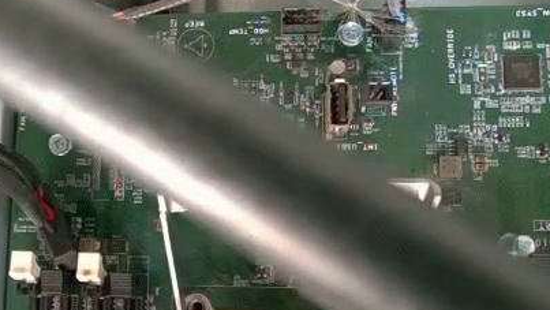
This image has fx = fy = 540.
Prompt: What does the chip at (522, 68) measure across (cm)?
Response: roughly 1.1 cm

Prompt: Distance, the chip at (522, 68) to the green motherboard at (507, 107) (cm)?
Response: roughly 1.3 cm

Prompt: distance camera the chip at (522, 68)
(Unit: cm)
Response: roughly 16.4 cm

